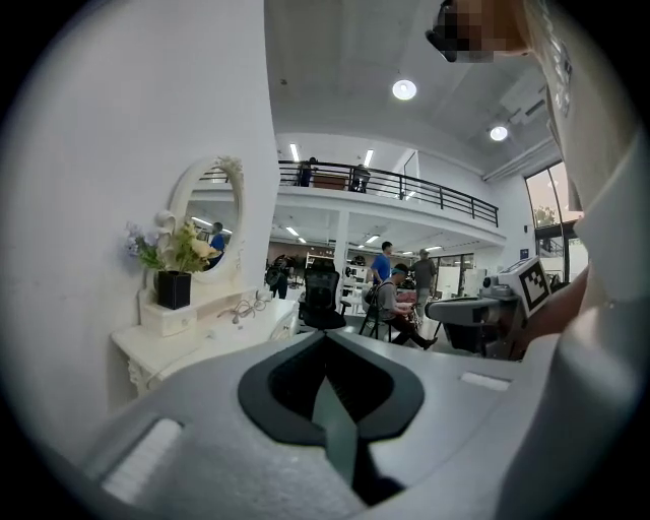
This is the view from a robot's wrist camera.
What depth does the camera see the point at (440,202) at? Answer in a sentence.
Seen from the camera, the point at (440,202) lies at a depth of 348.7 centimeters.

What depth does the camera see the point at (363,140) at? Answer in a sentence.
Seen from the camera, the point at (363,140) lies at a depth of 390.2 centimeters.

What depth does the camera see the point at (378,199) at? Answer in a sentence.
Seen from the camera, the point at (378,199) lies at a depth of 333.9 centimeters.

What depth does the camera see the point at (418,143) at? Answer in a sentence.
Seen from the camera, the point at (418,143) lies at a depth of 343.5 centimeters.

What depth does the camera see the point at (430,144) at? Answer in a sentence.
Seen from the camera, the point at (430,144) lies at a depth of 335.8 centimeters.

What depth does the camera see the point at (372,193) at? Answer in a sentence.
Seen from the camera, the point at (372,193) lies at a depth of 370.3 centimeters.

